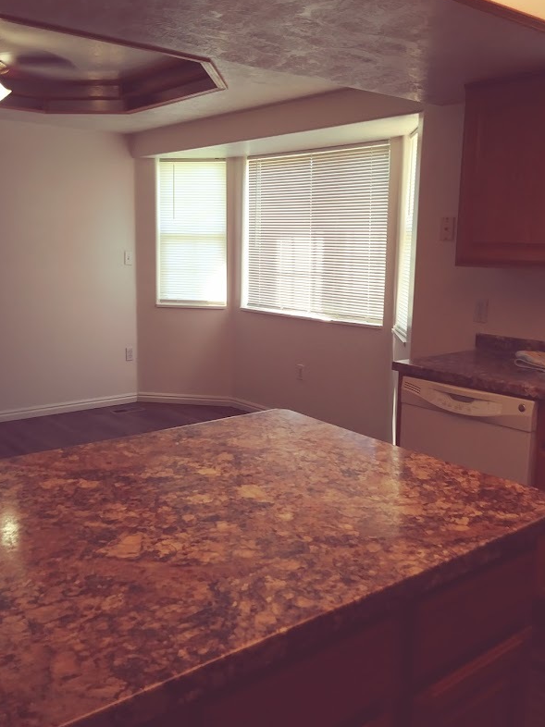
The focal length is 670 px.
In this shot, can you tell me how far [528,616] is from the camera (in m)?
1.31

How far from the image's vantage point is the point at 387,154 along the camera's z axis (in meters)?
4.60

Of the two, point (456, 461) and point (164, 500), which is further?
point (456, 461)

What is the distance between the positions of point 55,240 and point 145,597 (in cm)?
498

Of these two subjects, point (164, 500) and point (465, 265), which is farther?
point (465, 265)

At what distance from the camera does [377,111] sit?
3.91 meters

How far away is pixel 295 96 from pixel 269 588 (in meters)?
3.98

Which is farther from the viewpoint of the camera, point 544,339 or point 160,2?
point 544,339

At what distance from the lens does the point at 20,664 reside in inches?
29.7

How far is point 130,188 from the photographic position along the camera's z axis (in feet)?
18.9

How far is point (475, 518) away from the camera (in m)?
1.20

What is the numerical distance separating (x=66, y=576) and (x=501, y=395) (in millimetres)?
2146

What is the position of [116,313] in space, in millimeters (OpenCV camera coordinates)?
(-1385, -447, 5863)

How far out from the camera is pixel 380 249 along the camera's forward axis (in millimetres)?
4698

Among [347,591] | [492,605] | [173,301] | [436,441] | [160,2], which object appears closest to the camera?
[347,591]

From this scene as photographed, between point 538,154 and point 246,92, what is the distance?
6.56 feet

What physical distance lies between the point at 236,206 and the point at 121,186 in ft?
3.34

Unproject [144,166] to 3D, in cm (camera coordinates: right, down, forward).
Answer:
(-111, -172, 573)

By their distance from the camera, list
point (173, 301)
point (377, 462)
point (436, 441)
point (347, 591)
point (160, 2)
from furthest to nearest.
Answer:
point (173, 301)
point (436, 441)
point (160, 2)
point (377, 462)
point (347, 591)

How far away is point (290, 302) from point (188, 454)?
3988mm

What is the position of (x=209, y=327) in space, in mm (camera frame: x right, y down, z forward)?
(-558, -316, 5891)

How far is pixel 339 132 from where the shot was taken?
4.38 m

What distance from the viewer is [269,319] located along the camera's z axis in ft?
18.2
